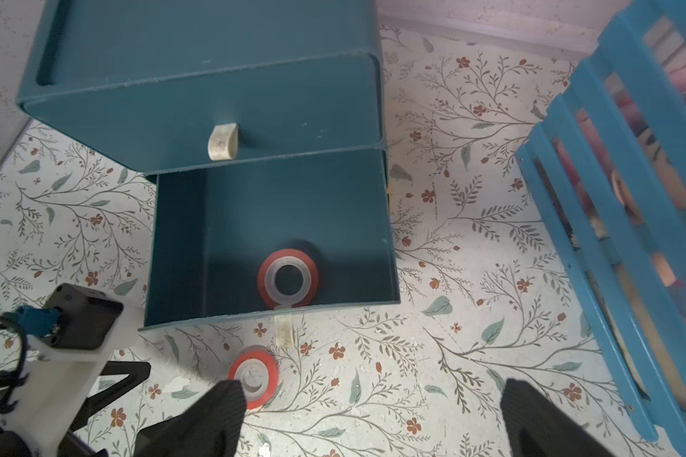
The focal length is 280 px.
**Question:** On which side, left or right, of the fingers is the red tape roll at column 259, row 355?
**Answer:** Left

**Question:** how far in front of the tool tip is the red tape roll at column 259, row 355, along the approach
[centimeters]
**Answer:** 16.7cm

